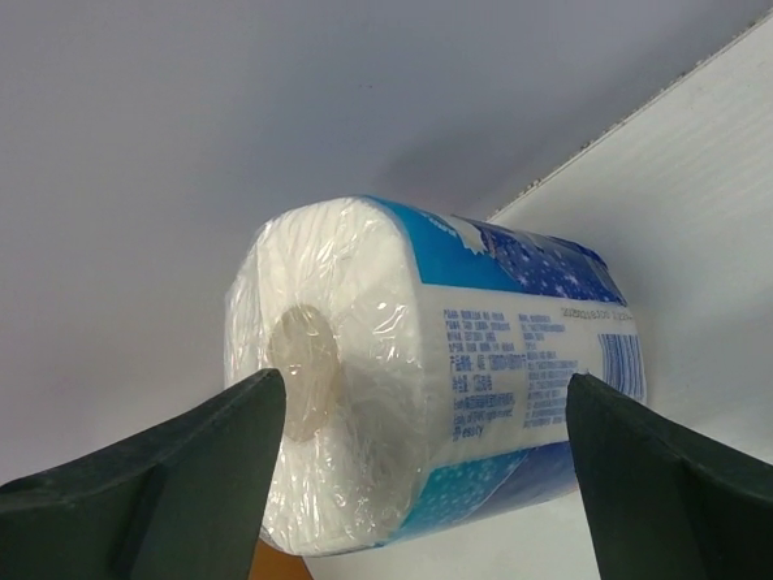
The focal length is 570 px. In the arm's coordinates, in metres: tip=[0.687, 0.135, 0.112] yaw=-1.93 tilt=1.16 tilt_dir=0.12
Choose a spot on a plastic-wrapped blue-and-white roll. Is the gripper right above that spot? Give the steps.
Plastic-wrapped blue-and-white roll: pixel (426, 317)
Going straight down, the gripper lands at: (424, 380)
Error right in the picture ≈ 0.013 m
Error up in the picture ≈ 0.016 m
Picture right, in the arm's axes = (cos(yaw), sin(yaw)) = (cos(-1.93), sin(-1.93)) = (-0.352, -0.936)
Picture up, in the arm's axes = (-sin(yaw), cos(yaw)) = (0.936, -0.352)
Move = error right × picture right + error up × picture up = 0.013 × (-0.352, -0.936) + 0.016 × (0.936, -0.352) = (0.010, -0.018) m
New position = tip + move = (0.687, 0.135) + (0.010, -0.018) = (0.697, 0.117) m
Distance to move = √(0.010² + (-0.018)²) = 0.021 m
Lined up (within 0.02 m)? 0.021 ≥ 0.02, so no
